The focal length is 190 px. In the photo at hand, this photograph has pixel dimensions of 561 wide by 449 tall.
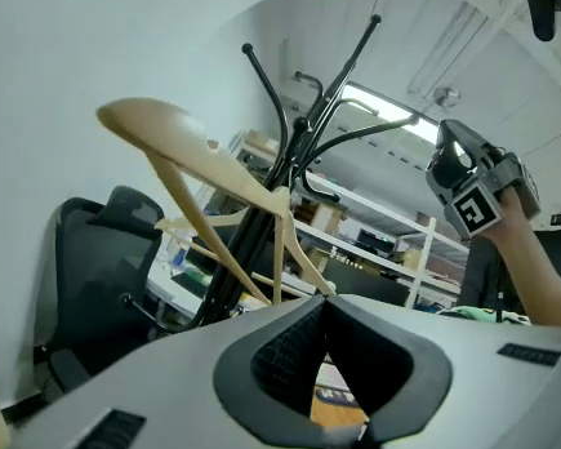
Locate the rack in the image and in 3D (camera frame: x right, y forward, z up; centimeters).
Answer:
[307, 146], at (4.5, 32.8, 14.0)

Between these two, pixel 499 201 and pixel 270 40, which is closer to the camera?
pixel 499 201

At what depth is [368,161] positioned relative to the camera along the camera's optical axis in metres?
2.229

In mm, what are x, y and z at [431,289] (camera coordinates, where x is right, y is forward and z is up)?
(1431, 1531, -708)

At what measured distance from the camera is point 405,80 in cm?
117.7

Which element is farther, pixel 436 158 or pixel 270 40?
pixel 270 40

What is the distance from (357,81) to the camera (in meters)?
1.480

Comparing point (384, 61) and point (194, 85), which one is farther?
point (384, 61)

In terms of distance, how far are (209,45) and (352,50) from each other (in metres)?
1.225

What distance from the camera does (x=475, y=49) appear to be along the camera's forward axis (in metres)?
0.502

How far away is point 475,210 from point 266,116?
2270 millimetres

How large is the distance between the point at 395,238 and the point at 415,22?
7.208 ft

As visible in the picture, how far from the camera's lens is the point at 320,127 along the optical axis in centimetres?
34.8

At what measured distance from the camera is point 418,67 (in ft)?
3.271

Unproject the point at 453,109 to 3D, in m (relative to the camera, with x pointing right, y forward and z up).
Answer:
(1.539, 1.118, 1.033)

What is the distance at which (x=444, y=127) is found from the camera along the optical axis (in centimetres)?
20.1

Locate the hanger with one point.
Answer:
(183, 152)

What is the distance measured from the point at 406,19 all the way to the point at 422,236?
1922mm

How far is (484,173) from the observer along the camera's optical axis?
14.6 centimetres
